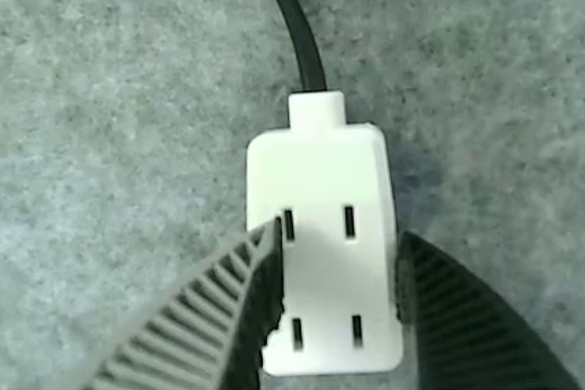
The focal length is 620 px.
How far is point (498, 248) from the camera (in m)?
0.14
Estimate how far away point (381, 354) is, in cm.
12.1
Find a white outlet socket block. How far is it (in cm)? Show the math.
Pixel: (318, 175)
Endpoints: (312, 92), (331, 374)
Apparent span = √((331 - 312)² + (374 - 92)²) = 283 px
Actual span ≈ 5.5 cm
Distance = focal length × actual span / apparent span = 620 × 5.5 / 283 = 12.0 cm
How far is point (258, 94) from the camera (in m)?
0.14
